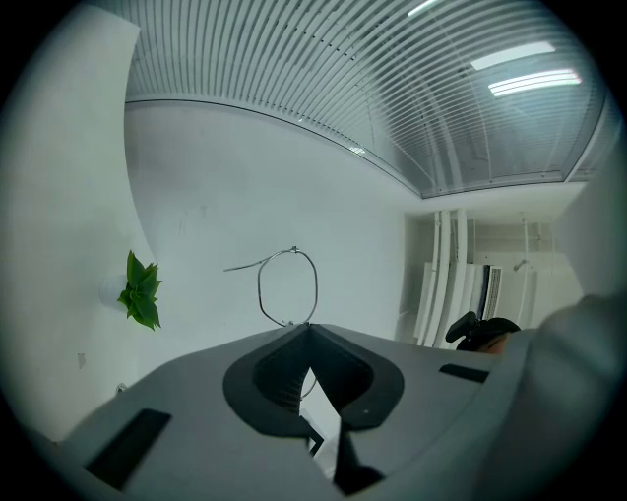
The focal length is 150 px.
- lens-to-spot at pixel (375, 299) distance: 1061mm
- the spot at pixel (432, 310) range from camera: 1093mm
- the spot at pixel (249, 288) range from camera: 585mm
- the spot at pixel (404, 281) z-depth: 1324mm
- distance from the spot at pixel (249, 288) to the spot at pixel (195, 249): 265mm
